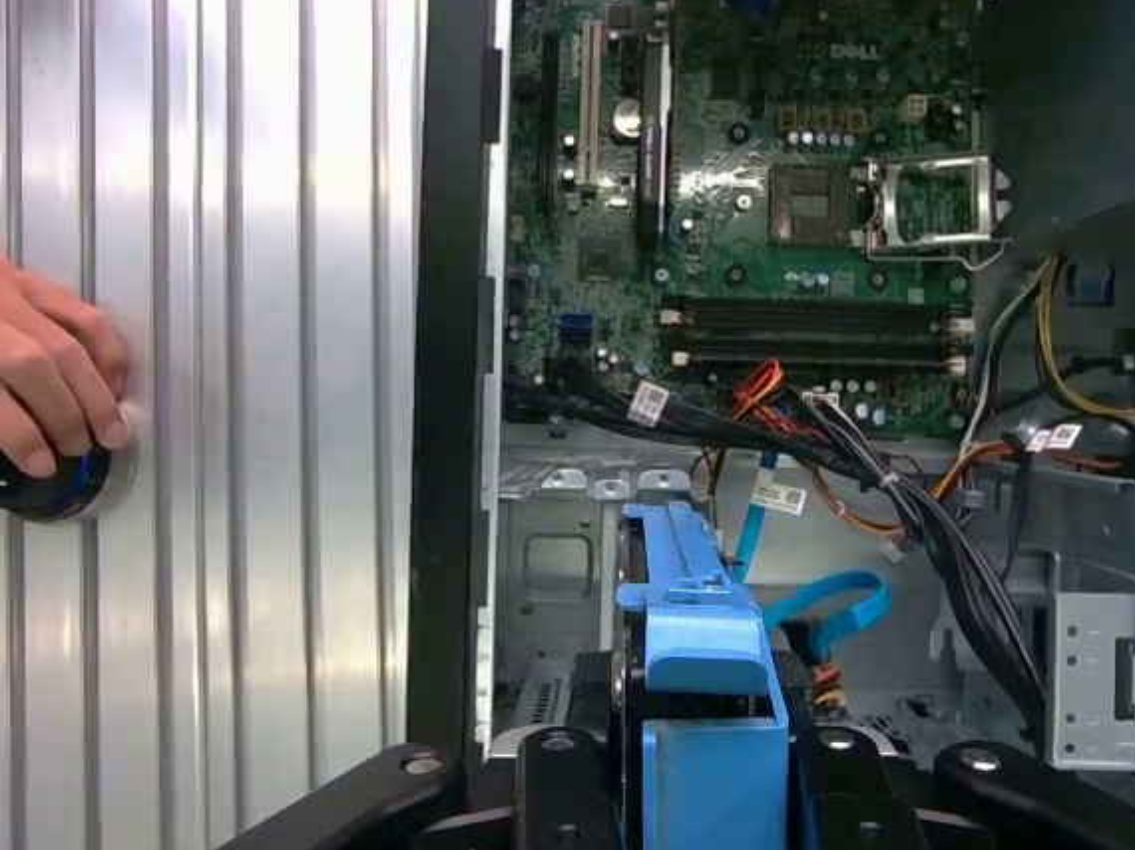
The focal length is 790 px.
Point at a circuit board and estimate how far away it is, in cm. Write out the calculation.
Location: (785, 98)
Edges: (728, 386), (752, 15)
Apparent size = sqrt((752 - 728)^2 + (386 - 15)^2) = 372 px
Actual size: about 19.8 cm
Distance from the camera = focal length * actual size / apparent size = 790 * 19.8 / 372 = 42.0 cm
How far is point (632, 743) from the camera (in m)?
0.116
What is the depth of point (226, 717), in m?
0.421
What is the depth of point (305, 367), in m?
0.425
